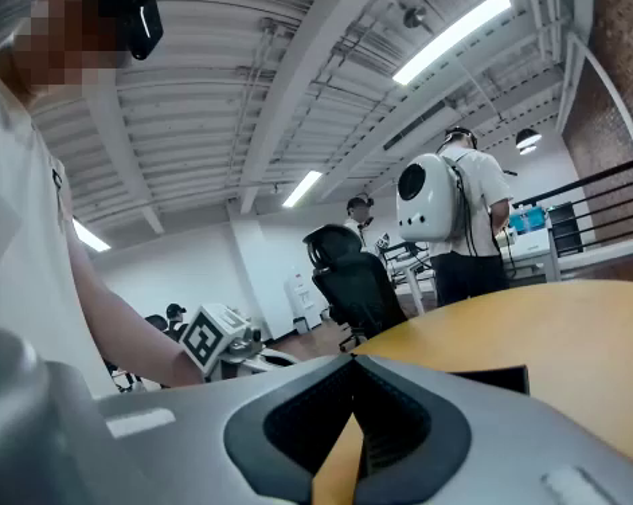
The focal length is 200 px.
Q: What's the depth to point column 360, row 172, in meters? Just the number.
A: 4.14
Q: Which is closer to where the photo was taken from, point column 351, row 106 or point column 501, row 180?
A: point column 501, row 180
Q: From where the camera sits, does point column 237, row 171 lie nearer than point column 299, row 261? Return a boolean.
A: True
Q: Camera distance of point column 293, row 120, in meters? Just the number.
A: 2.44
